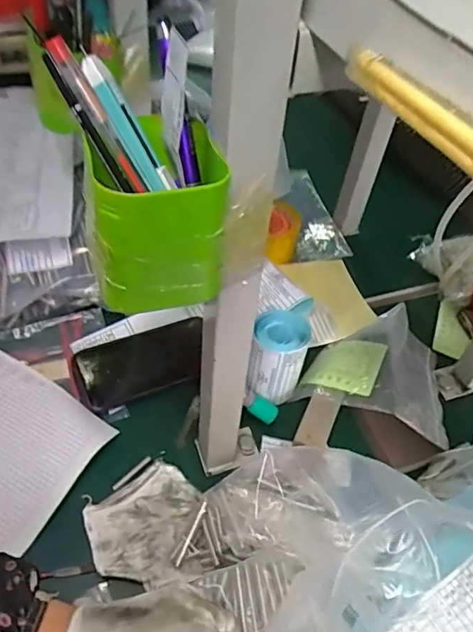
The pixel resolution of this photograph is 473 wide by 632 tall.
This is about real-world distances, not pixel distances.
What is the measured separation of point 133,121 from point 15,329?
41.8 centimetres

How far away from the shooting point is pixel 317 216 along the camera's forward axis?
0.847 metres

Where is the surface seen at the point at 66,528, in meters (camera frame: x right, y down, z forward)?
(-0.156, 0.195, 0.489)

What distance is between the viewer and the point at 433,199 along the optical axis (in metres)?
0.789

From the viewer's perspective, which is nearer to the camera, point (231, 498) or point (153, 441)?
point (231, 498)

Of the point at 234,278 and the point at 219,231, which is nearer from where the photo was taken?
the point at 219,231

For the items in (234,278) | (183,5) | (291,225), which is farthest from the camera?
(183,5)

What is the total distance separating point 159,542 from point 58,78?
15.35 inches

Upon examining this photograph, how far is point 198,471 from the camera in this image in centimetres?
55.1

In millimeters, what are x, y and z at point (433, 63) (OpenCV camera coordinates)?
(63, -81, 170)

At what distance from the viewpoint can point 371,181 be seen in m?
0.783

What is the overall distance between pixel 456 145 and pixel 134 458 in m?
0.464

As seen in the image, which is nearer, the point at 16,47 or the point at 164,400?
the point at 164,400

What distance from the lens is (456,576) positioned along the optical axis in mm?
444

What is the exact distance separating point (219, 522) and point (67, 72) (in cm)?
38.2

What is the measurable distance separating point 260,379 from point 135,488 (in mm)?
167

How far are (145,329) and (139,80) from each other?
275 mm

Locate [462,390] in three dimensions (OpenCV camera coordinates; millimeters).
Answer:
(271, 89, 641)

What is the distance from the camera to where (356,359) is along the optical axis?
0.593 m

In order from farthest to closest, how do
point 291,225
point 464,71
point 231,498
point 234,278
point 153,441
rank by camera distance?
point 291,225
point 153,441
point 231,498
point 234,278
point 464,71

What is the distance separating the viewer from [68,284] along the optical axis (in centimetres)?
61.7

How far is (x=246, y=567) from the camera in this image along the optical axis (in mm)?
401

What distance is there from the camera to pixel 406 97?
16.7cm
